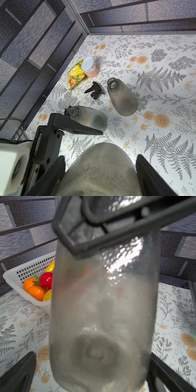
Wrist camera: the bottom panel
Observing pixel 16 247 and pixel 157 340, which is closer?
pixel 157 340

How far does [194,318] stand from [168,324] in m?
0.099

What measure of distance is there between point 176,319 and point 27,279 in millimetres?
557

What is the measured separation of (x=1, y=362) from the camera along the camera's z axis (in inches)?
10.24

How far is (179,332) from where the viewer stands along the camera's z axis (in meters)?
0.357

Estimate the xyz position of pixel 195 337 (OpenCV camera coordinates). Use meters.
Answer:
(0.283, 0.119, 0.350)

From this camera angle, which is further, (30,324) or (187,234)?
(187,234)

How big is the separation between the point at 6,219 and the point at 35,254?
0.182 meters

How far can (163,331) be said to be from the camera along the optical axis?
35.7cm

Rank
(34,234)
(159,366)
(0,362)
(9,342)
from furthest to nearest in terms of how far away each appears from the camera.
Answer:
1. (34,234)
2. (9,342)
3. (0,362)
4. (159,366)

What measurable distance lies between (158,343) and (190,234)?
425 mm

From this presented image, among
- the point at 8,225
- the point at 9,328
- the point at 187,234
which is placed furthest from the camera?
the point at 187,234

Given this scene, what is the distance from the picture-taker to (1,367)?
0.828 ft

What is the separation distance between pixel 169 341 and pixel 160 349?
0.039m

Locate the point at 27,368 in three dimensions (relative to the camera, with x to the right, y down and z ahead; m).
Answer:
(-0.051, 0.050, 0.075)

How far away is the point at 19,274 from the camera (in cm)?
41.0

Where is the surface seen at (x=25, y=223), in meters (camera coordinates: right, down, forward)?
(-0.340, -0.312, 0.487)

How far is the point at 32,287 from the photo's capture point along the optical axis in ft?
1.245

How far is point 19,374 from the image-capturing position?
66mm

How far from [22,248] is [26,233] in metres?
0.073

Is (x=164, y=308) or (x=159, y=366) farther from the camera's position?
(x=164, y=308)

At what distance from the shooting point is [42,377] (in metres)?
0.247

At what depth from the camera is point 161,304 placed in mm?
443
